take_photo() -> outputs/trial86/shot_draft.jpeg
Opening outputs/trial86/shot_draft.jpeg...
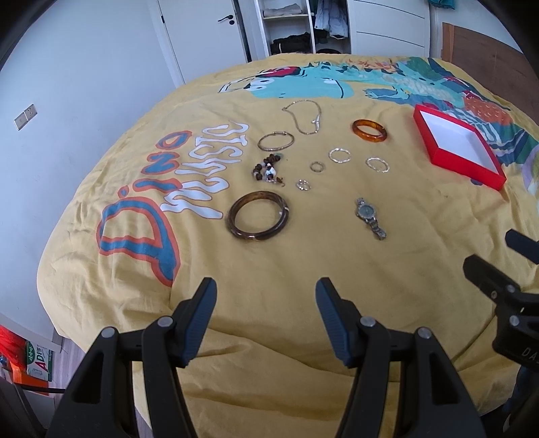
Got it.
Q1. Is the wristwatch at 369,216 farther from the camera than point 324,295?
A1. yes

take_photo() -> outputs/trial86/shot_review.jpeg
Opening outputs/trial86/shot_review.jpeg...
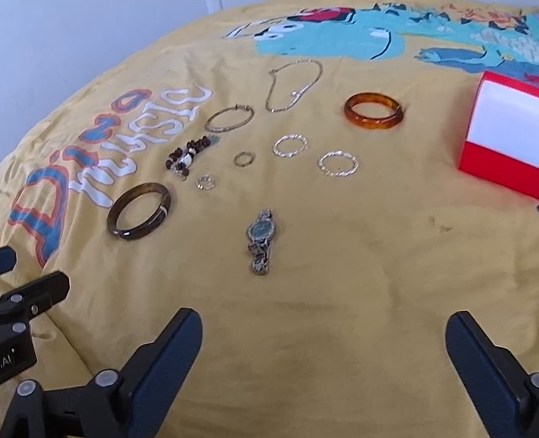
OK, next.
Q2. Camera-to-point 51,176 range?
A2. about 0.418m

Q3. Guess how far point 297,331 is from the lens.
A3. about 0.204m

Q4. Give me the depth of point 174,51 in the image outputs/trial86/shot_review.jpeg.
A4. about 0.740m

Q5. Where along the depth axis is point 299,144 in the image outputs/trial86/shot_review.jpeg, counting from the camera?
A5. about 0.351m

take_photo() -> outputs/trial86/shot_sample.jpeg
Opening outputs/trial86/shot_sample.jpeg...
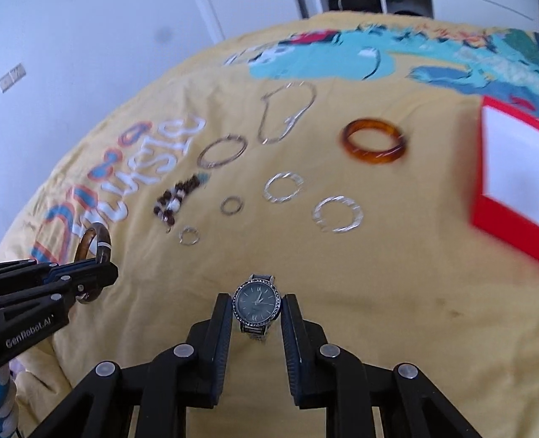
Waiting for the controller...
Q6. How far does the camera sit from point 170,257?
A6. about 0.227m

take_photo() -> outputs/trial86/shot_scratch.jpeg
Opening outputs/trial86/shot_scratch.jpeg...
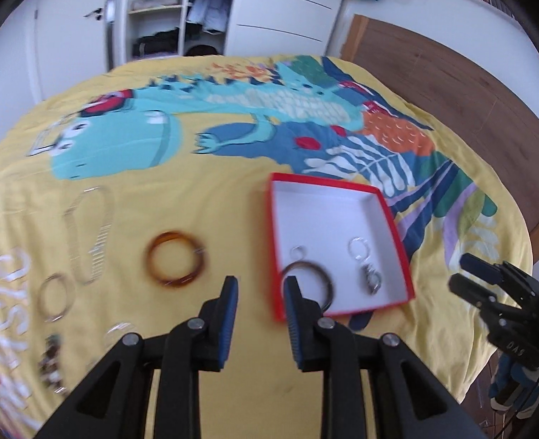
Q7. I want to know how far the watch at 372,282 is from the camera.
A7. about 0.278m

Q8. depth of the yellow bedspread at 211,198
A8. about 0.314m

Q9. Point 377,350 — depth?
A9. about 0.064m

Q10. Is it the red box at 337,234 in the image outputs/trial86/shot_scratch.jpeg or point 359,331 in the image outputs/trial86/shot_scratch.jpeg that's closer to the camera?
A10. point 359,331 in the image outputs/trial86/shot_scratch.jpeg

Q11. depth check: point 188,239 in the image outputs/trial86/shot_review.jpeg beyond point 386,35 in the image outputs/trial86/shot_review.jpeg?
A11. no

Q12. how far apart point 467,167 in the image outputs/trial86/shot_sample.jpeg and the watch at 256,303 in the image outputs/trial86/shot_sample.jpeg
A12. about 0.253m

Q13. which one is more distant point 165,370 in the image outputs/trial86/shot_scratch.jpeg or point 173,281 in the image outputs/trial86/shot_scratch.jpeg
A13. point 173,281 in the image outputs/trial86/shot_scratch.jpeg

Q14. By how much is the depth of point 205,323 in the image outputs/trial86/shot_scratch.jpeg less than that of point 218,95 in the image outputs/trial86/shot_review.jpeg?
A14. 0.404m

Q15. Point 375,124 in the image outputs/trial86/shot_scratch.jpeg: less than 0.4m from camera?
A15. no

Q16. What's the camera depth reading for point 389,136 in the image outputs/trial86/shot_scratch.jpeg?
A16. about 0.546m

